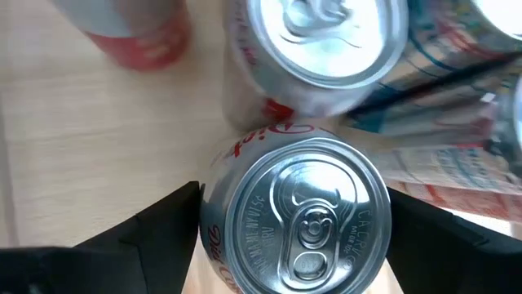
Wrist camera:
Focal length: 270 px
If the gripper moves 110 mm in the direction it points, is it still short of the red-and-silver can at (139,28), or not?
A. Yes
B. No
B
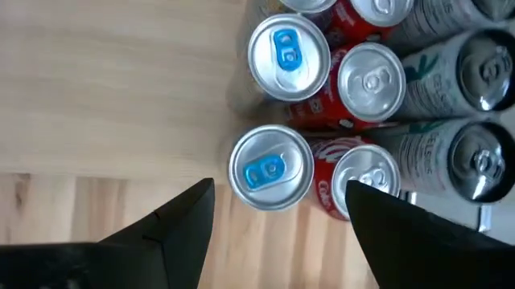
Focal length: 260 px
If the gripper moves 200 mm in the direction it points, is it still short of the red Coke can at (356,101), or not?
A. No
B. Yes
A
